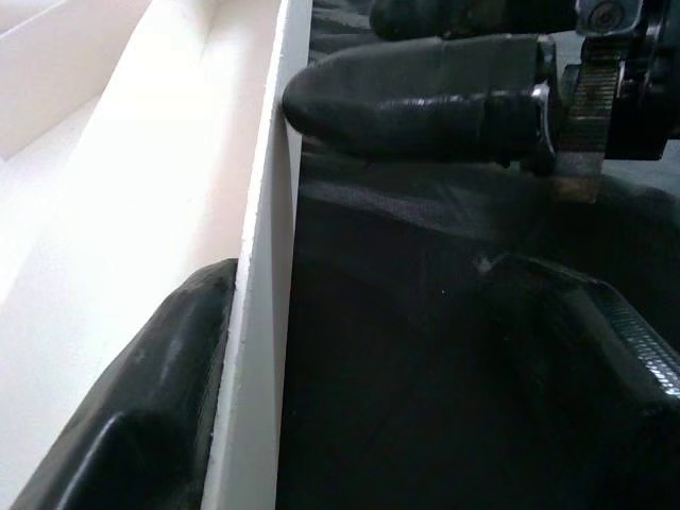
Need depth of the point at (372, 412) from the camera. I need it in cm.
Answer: It's 9.4 cm away.
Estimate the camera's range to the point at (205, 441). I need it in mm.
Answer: Somewhere near 62 mm.
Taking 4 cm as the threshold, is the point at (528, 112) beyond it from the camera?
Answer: Yes.
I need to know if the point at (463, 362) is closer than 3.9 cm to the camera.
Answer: No.
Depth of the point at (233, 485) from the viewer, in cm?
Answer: I'd say 6.4 cm.
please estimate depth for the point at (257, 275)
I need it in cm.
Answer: 7.9 cm or so.
